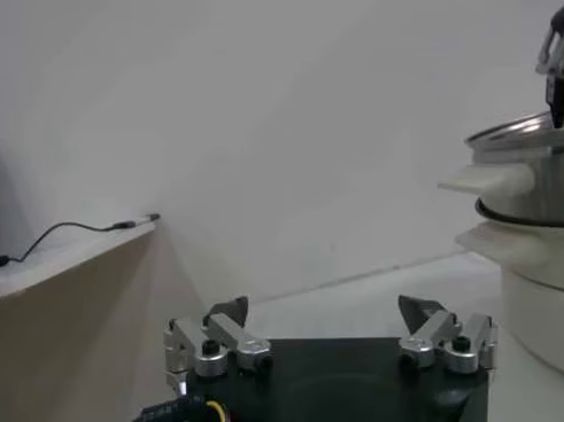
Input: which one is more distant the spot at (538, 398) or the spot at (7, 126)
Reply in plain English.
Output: Between the spot at (538, 398) and the spot at (7, 126), the object deeper in the scene is the spot at (7, 126).
